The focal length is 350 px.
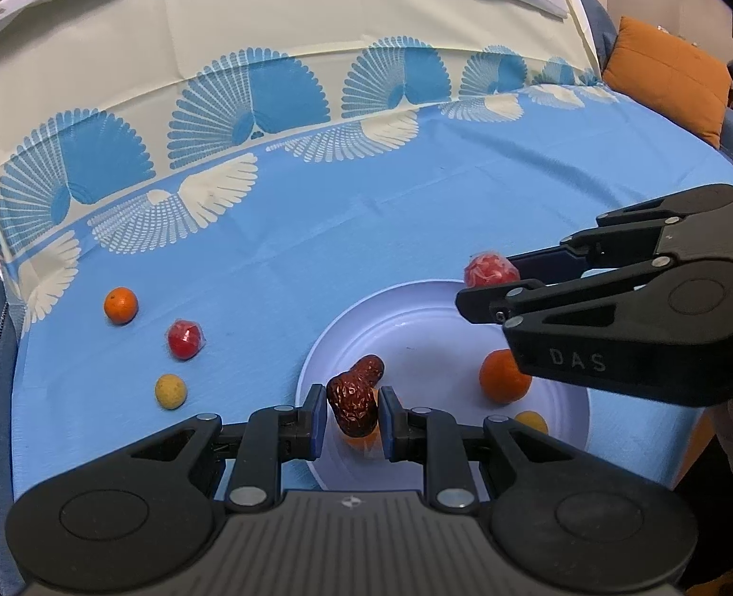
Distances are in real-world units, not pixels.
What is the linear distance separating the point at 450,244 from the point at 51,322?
1.604ft

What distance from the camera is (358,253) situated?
350 millimetres

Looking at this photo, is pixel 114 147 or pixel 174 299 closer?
pixel 174 299

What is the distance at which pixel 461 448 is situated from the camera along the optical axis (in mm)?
78

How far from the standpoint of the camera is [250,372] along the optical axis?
0.266 m

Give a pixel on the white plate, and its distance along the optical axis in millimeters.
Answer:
[412, 318], 282 millimeters

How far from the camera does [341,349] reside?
0.852 feet

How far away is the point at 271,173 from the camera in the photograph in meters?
0.469

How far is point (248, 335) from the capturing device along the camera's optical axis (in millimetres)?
290

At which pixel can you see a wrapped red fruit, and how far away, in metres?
[185, 340], 0.266 metres

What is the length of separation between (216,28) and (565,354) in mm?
582

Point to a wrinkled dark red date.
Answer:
(353, 402)

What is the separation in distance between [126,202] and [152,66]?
0.209 m

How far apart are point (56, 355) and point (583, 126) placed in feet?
3.231

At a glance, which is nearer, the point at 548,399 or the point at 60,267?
the point at 548,399

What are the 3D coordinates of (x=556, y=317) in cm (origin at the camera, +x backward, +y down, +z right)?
(-10.1, 0.6, 6.1)

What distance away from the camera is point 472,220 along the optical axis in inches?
14.90

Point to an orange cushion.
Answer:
(668, 81)

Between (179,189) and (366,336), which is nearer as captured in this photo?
(366,336)

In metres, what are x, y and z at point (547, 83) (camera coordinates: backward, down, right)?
(-0.789, -0.622, 0.528)

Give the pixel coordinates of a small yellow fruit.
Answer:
(532, 419)

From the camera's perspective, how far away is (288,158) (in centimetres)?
49.2
